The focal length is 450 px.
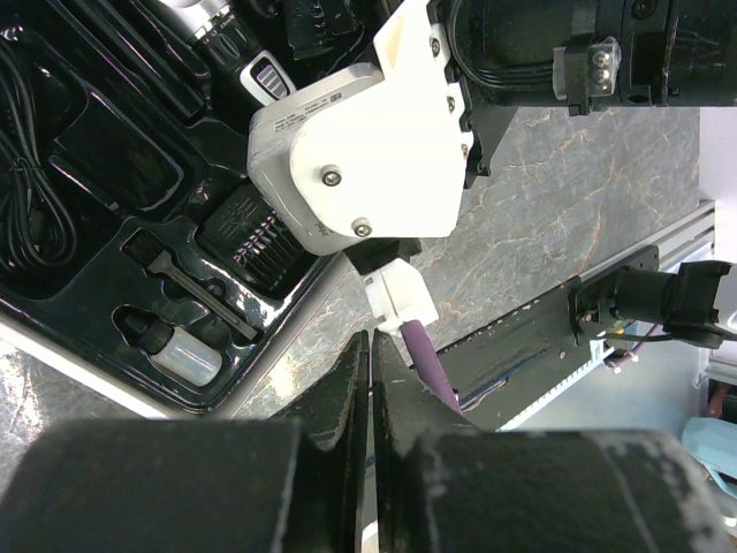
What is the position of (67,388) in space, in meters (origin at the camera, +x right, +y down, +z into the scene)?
(-0.171, 0.061, 0.248)

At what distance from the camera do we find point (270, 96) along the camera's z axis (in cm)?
24.0

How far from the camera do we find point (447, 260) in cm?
40.0

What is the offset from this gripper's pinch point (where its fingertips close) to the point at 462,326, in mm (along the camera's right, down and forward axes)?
(83, 26, 273)

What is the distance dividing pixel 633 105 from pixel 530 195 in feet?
1.052

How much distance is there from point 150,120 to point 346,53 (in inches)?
4.72

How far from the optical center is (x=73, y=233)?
8.48 inches

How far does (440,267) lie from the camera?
0.397 metres

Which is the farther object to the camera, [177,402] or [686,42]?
[177,402]

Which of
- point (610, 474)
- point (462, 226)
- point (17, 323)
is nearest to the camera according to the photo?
point (610, 474)

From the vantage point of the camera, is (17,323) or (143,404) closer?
(17,323)

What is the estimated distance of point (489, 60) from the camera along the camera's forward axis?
15.2cm

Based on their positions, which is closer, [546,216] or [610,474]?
[610,474]

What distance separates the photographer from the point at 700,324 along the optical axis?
466 mm

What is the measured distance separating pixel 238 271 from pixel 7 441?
15.1cm

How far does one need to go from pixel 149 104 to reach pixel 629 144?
0.546m

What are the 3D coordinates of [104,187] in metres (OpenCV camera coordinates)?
(-0.136, -0.046, 0.224)

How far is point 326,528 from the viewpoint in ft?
0.187

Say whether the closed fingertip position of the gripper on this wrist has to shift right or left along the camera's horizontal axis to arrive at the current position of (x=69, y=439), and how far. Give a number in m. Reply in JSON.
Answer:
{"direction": "left", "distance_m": 0.021}

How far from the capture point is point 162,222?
0.723 ft

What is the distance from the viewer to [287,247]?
26.5 centimetres

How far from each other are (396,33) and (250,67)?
13.2 cm

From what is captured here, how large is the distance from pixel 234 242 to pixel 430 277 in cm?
19.1

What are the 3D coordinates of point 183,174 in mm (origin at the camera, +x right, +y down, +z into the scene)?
(-106, -58, 249)

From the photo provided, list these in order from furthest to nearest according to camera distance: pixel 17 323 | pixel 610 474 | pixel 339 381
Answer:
pixel 17 323
pixel 339 381
pixel 610 474

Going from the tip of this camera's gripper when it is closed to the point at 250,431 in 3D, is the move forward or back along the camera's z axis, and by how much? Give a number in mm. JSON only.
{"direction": "back", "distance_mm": 115}

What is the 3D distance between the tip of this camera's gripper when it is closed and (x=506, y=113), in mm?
108
